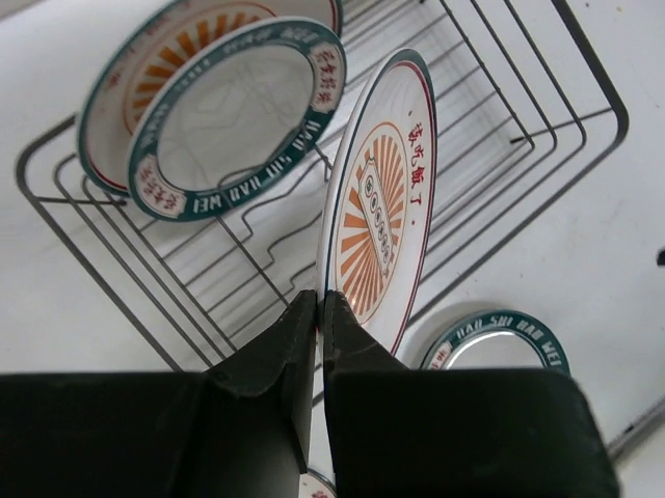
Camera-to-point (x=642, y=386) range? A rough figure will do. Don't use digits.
Nineteen inches
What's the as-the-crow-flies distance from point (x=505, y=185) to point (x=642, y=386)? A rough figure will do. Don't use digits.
Twelve inches
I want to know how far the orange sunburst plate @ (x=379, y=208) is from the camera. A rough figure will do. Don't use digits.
Eight inches
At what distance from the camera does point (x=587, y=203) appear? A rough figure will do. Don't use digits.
Eighteen inches
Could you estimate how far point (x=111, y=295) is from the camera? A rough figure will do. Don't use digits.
Fourteen inches
